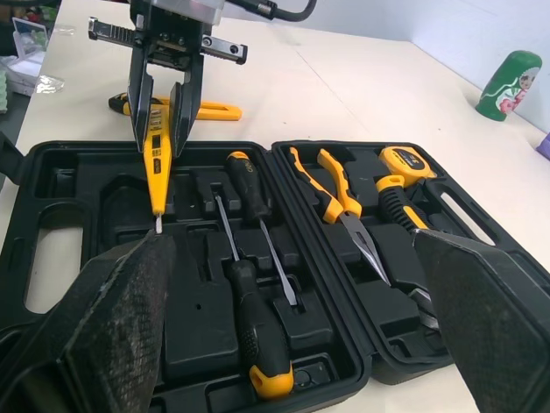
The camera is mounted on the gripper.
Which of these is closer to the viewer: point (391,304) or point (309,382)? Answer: point (309,382)
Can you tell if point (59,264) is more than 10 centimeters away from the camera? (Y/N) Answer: Y
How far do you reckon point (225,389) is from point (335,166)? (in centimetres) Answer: 22
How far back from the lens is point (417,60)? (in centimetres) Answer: 80
